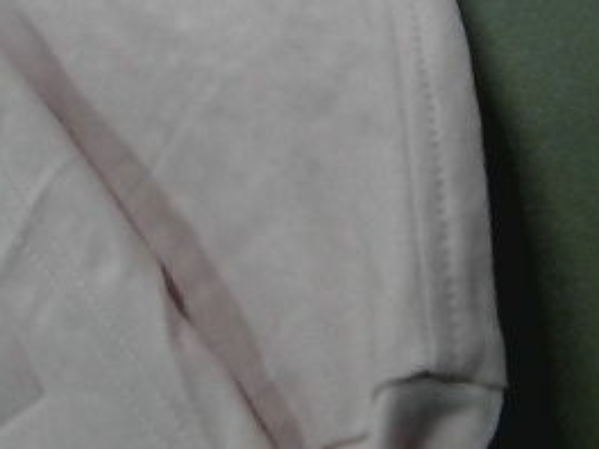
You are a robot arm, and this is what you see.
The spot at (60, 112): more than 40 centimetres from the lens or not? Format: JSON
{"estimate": false}
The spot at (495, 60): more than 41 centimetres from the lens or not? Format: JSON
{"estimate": false}
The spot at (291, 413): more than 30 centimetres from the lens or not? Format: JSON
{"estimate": false}
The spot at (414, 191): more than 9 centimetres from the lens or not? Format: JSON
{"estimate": true}
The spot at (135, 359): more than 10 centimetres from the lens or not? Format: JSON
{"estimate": true}
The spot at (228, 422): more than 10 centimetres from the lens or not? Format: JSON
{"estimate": true}
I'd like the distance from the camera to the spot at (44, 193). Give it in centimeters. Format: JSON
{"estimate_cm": 21.8}
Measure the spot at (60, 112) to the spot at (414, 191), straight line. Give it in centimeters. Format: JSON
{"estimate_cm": 8.4}
